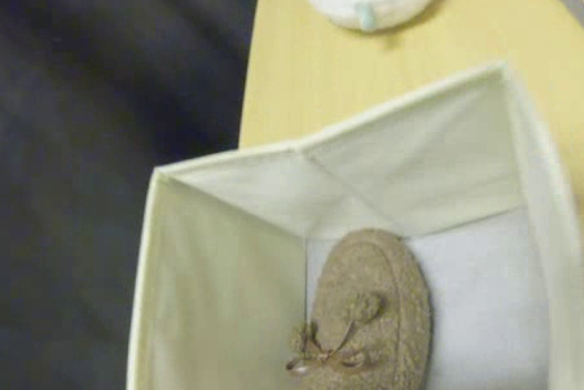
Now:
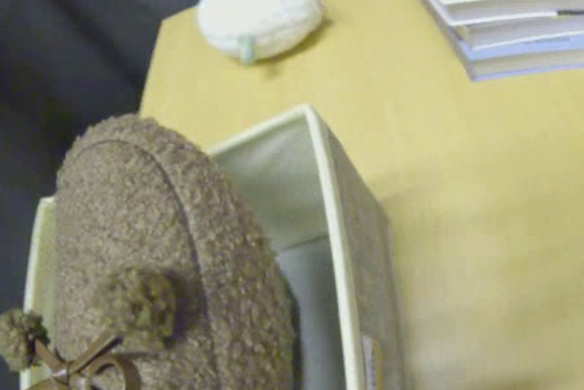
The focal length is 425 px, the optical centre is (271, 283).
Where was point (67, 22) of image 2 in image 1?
out of view
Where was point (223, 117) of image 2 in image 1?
[342, 89]
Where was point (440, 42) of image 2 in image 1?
[568, 19]
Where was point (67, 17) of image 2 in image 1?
out of view
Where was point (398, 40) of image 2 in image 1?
[523, 14]
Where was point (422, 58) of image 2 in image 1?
[552, 34]
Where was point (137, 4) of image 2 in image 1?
out of view
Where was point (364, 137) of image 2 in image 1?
hidden
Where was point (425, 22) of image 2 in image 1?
out of view
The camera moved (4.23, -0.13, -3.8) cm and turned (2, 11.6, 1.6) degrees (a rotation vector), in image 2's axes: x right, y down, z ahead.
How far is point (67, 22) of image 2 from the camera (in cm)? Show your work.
Same point in image 1: out of view, so can't triangulate
Depth ≈ 52.2 cm
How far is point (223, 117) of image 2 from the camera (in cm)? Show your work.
Same point in image 1: (342, 89)
Lens distortion: too large to triangulate
Depth ≈ 45.1 cm
